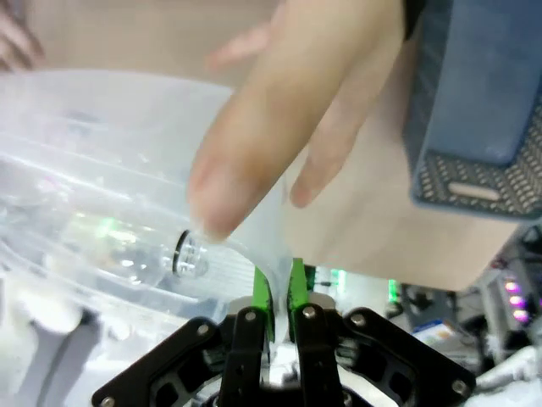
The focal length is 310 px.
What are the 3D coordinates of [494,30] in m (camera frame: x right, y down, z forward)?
(0.285, -0.227, 0.266)

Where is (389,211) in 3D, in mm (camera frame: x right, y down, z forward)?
(198, 3, 491)

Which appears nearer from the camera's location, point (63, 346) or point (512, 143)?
point (512, 143)

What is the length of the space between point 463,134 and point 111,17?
53.5cm

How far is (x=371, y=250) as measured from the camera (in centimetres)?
56.1

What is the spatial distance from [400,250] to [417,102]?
0.316 m

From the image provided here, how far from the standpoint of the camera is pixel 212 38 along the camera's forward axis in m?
0.351

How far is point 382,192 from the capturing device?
18.44 inches

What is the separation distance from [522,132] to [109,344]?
1.405 m

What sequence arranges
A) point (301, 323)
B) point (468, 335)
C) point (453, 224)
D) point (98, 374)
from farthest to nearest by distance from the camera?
point (468, 335)
point (98, 374)
point (453, 224)
point (301, 323)

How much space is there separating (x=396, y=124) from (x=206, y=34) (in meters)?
0.282

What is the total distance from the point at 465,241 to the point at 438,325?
4.164 feet

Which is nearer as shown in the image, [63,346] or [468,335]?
[468,335]

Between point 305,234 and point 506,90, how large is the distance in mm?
420

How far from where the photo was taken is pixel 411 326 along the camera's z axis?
5.368 ft

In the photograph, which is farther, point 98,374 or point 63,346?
point 63,346

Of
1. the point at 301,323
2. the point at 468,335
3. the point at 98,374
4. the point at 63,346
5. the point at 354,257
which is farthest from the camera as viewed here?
the point at 63,346

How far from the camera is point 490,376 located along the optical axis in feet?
3.768

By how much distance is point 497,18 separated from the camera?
253 mm

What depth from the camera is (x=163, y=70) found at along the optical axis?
1.285ft

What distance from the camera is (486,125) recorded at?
0.355 meters

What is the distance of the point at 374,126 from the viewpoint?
15.62 inches

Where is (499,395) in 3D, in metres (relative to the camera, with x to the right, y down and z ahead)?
(1.192, 0.971, 1.058)
